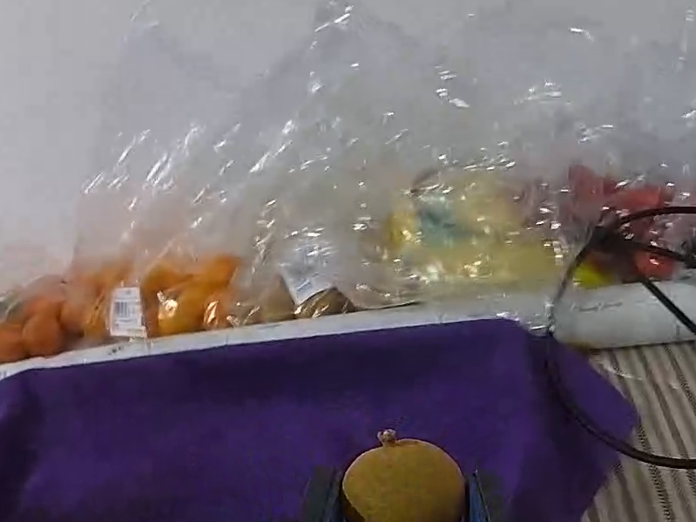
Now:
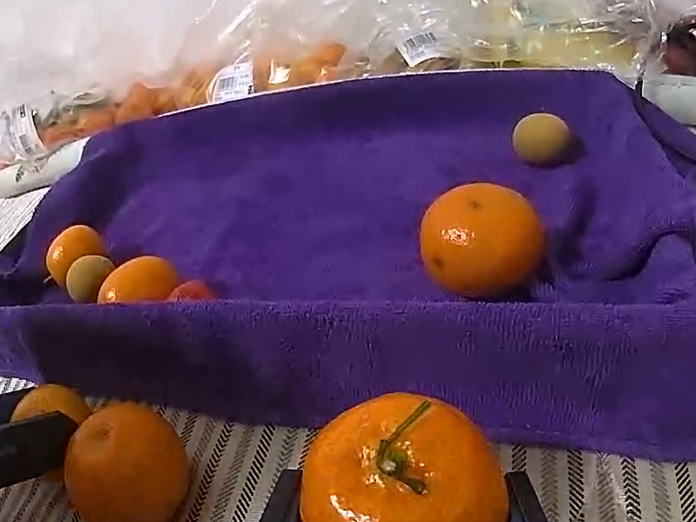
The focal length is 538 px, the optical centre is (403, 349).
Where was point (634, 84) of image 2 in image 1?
[545, 328]
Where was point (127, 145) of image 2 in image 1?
[26, 404]
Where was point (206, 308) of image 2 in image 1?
out of view
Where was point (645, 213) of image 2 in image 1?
out of view
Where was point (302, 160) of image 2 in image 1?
[191, 444]
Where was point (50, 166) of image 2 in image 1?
out of view
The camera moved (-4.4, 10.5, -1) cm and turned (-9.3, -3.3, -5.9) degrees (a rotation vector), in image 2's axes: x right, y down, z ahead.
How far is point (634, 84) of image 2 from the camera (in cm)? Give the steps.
Match in image 1: (545, 328)
Lens distortion: too large to triangulate
Depth ≈ 25.1 cm
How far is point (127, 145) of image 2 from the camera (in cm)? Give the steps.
Match in image 1: (26, 404)
Lens distortion: too large to triangulate
Depth ≈ 32.2 cm
